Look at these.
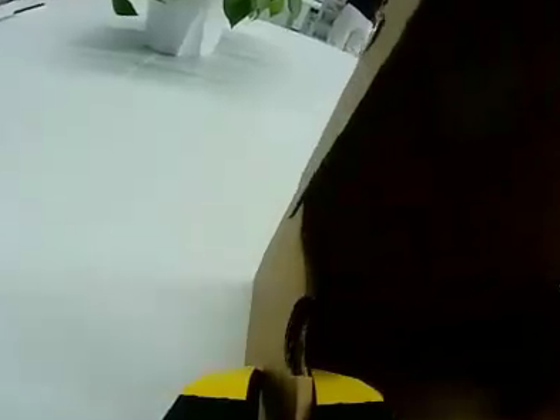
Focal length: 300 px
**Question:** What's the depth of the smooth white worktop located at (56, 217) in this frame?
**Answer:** Approx. 179 mm

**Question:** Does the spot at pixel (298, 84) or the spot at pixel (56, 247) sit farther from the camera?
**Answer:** The spot at pixel (298, 84)

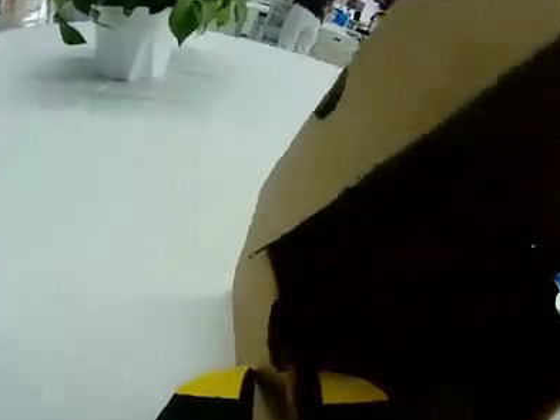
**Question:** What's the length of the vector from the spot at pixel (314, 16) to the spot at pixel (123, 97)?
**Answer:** Approx. 2451 mm

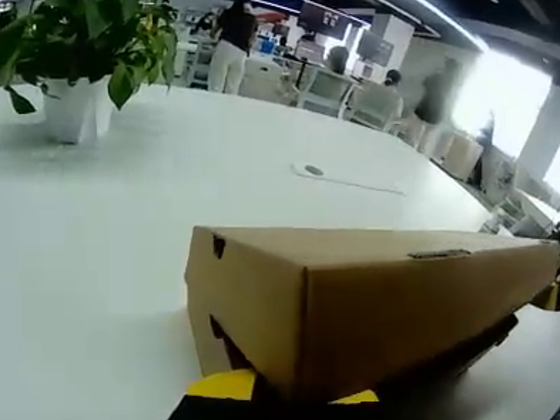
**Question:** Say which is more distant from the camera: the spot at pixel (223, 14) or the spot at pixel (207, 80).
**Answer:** The spot at pixel (207, 80)

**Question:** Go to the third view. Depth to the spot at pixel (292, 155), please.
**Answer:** Approx. 651 mm

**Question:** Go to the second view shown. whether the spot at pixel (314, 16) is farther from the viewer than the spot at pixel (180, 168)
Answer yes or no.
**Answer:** Yes

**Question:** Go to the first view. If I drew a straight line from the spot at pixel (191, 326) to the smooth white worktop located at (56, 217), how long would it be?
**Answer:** Approx. 132 mm

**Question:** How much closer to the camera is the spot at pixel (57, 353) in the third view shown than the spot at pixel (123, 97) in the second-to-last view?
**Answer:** 203 mm

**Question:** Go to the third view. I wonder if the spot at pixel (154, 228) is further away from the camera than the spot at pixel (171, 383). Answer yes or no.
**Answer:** Yes

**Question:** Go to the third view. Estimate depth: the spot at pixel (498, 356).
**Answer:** Approx. 293 mm

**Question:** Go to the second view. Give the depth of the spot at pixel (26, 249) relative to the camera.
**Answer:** Approx. 169 mm

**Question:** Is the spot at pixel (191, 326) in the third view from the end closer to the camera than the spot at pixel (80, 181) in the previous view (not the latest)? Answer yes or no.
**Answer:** Yes

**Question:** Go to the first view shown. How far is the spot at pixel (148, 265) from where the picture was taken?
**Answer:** Approx. 184 mm

